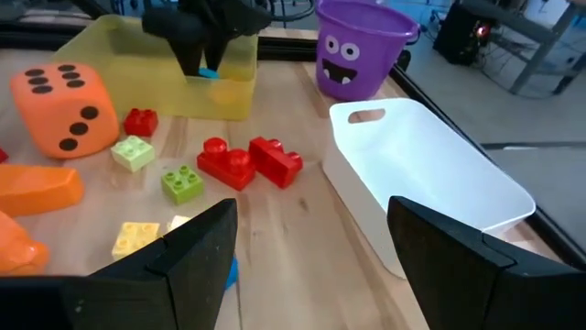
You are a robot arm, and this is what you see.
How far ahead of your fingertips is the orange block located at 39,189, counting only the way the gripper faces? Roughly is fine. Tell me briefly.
14 cm more.
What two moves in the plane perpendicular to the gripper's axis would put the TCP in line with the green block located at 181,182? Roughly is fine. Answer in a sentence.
In gripper coordinates, pointing the fingers straight at the green block located at 181,182 calls for a shift of 13 cm to the left and 7 cm down.
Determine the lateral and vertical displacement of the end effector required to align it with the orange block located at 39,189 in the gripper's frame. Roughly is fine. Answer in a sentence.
Move 24 cm to the left and 6 cm down.
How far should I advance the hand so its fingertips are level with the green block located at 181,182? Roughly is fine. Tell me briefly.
Estimated 19 cm.
